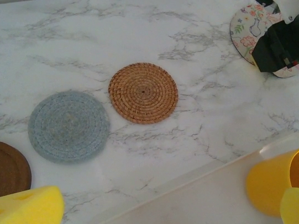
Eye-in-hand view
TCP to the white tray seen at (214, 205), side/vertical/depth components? right by 60 mm, down by 165 mm and forward by 144 mm
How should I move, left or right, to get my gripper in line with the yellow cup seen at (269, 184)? right
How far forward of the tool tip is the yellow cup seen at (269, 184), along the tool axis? 127 mm
